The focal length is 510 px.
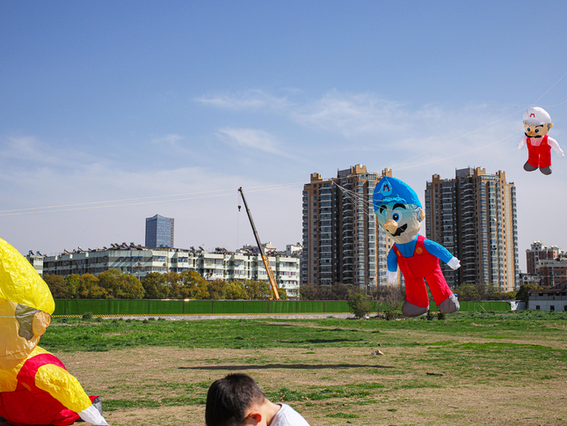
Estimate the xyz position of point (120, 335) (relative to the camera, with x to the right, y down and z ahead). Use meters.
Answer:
(-10.42, 7.88, 32.98)

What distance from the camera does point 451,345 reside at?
1030 inches

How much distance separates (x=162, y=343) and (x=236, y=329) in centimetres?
1284

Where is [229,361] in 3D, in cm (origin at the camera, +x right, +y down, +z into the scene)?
(-212, 588, 2027)

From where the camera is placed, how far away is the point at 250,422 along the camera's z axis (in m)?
2.95

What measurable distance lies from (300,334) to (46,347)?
17080 millimetres

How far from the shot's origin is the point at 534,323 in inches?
1848

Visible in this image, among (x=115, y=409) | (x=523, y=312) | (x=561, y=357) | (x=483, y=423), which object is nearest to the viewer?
(x=483, y=423)

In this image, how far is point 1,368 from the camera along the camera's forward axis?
366 inches

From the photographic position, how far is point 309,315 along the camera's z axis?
70809 mm

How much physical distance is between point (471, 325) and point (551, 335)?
39.3 feet

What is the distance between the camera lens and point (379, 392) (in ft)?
42.9

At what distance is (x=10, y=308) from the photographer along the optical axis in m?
9.29

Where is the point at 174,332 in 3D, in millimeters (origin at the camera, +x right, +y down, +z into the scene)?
(-7820, 8568, 36836)

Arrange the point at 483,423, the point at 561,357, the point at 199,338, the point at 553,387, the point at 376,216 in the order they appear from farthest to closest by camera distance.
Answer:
the point at 199,338, the point at 561,357, the point at 376,216, the point at 553,387, the point at 483,423

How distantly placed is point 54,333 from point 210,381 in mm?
22320

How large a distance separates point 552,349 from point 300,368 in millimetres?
13392

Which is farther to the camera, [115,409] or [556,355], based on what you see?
[556,355]

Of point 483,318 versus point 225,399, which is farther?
point 483,318

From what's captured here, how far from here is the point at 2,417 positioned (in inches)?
397

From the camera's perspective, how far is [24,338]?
9.36m

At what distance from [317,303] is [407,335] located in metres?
45.5
